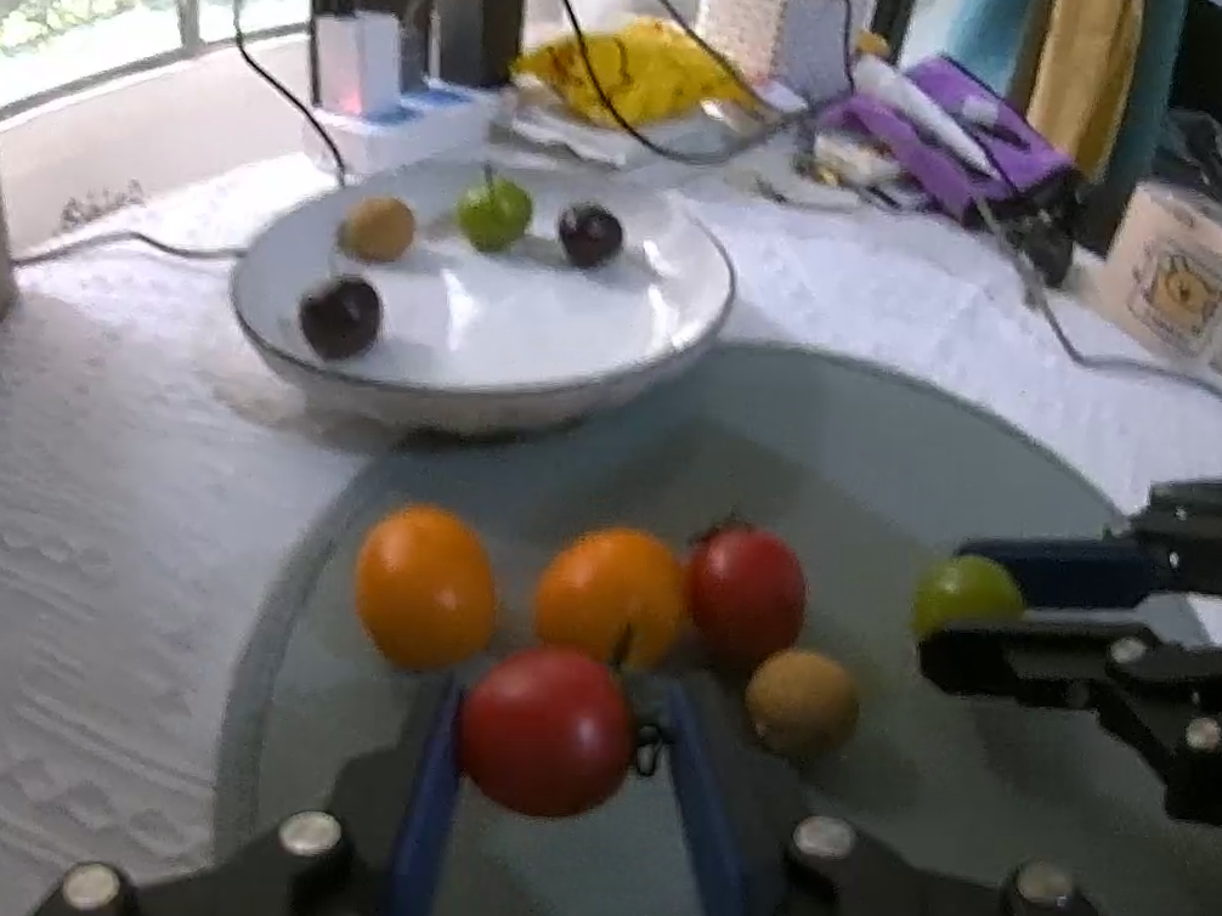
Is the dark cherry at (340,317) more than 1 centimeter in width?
yes

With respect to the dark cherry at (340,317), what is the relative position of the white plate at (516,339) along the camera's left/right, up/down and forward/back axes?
5.5 centimeters right / 0.2 centimeters down / 2.8 centimeters forward

